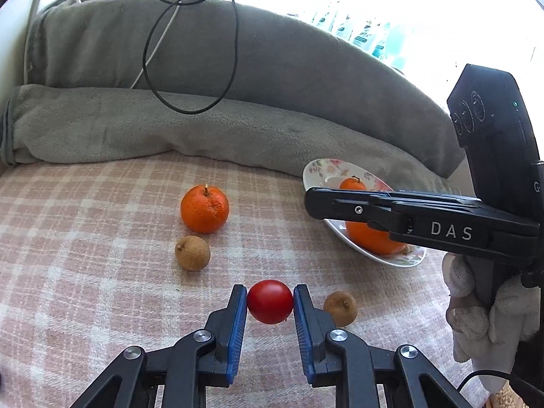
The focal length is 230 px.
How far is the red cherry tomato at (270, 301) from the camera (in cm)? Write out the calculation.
Actual size ≈ 2.4 cm
Endpoints: (270, 279), (270, 324)
Size in the image = 324 - 279 = 45 px
Distance from the camera = focal length * actual size / size in the image = 230 * 2.4 / 45 = 12.3 cm
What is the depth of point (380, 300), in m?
0.209
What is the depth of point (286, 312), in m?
0.118
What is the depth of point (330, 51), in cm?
22.4
